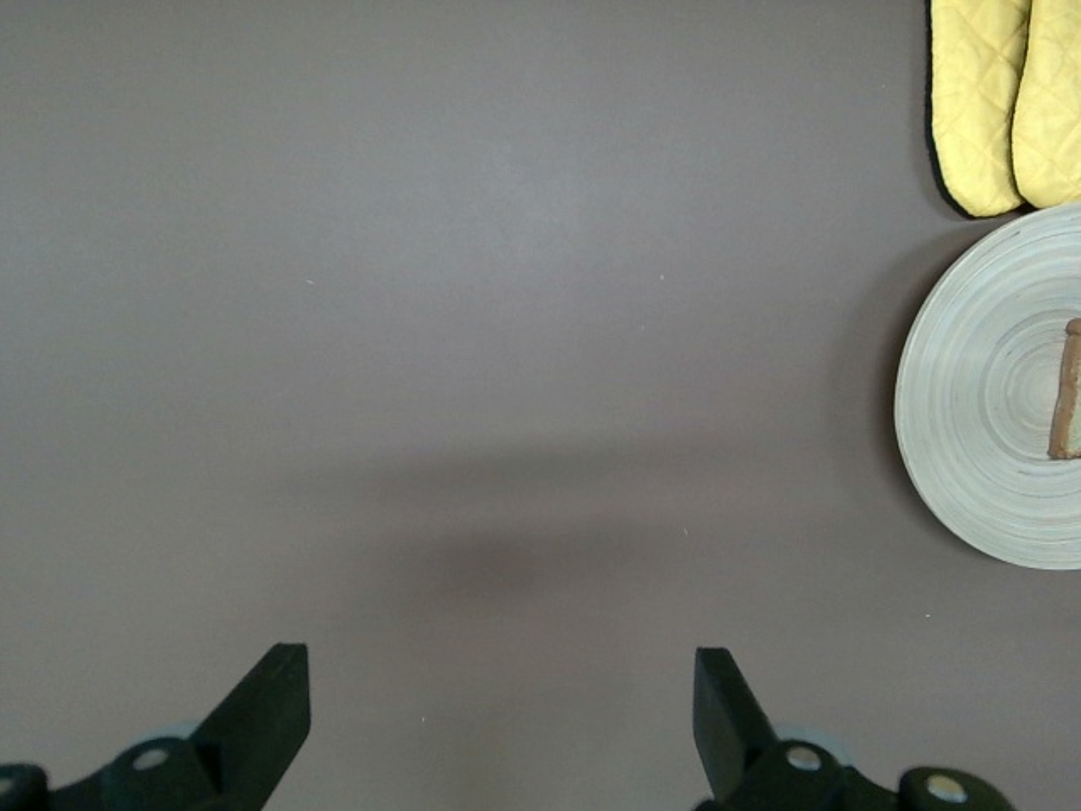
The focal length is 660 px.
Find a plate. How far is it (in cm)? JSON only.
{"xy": [977, 379], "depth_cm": 53.5}
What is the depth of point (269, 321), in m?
0.521
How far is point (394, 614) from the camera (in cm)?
56.1
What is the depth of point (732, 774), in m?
0.117
